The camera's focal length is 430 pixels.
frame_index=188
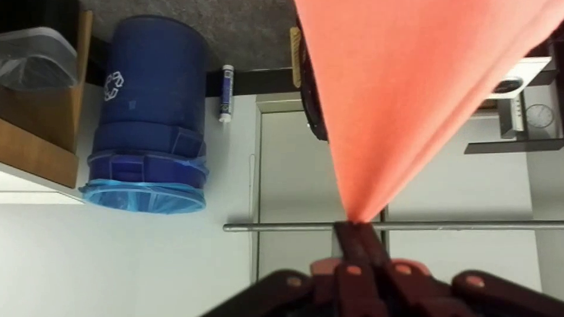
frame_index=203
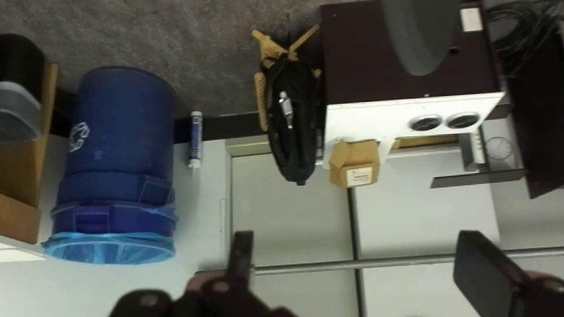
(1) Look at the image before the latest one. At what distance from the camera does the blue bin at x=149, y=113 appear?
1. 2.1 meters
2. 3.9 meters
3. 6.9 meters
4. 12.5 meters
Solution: 1
